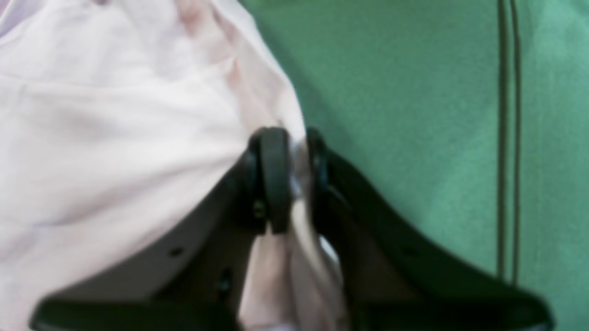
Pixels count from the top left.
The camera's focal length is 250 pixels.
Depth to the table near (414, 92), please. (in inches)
5.0 in.
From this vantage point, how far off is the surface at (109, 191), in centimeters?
About 11.3 cm.
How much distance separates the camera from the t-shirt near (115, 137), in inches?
The t-shirt near (115, 137) sits about 4.6 in away.
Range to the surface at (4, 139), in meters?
Approximately 0.117 m.
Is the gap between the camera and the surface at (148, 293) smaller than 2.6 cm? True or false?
False
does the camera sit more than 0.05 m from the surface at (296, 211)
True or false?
True
